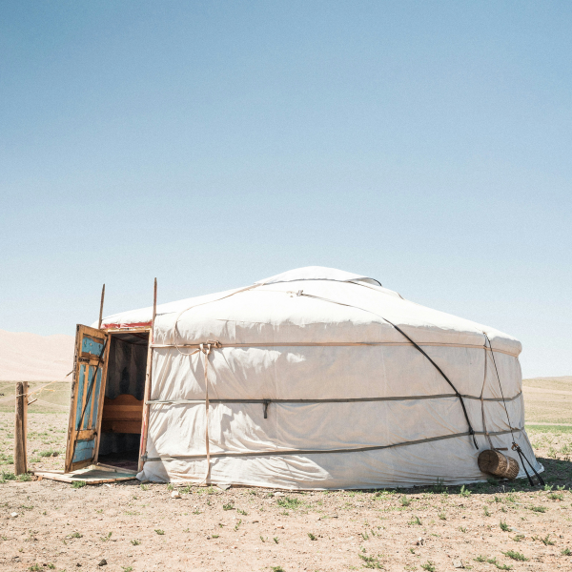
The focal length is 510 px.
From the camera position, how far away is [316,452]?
17.7 feet

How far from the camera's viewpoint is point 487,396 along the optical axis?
6.27 m

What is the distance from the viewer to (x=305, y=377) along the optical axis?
5.51 meters

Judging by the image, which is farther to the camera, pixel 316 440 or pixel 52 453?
pixel 52 453

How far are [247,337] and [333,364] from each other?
1.00 meters

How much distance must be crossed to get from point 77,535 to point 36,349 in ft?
192

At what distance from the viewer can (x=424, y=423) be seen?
5.65 meters

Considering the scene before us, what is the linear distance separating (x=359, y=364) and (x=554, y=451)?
5.27 m

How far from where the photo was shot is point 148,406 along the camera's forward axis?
6.03 m

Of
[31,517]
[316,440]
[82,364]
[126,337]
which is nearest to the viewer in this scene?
[31,517]

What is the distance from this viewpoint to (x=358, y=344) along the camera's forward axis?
5.57m

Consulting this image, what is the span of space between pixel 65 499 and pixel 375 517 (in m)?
3.06

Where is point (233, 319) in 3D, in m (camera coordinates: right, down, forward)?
(-0.60, 0.38, 5.78)

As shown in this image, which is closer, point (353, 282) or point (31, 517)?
point (31, 517)

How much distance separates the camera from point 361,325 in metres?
5.55

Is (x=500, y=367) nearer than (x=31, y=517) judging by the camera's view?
No

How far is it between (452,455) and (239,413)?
2417mm

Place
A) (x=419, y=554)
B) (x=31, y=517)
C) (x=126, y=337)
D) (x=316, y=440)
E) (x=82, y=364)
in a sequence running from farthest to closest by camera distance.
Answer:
(x=126, y=337) → (x=82, y=364) → (x=316, y=440) → (x=31, y=517) → (x=419, y=554)

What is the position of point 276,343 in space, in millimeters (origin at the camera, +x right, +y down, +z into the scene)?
(-100, 635, 5629)

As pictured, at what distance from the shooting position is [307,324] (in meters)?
5.55

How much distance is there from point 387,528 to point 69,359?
174ft

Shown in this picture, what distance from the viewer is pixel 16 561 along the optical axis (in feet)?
11.0

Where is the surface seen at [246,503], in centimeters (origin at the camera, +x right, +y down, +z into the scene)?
(-38, 207, 486)
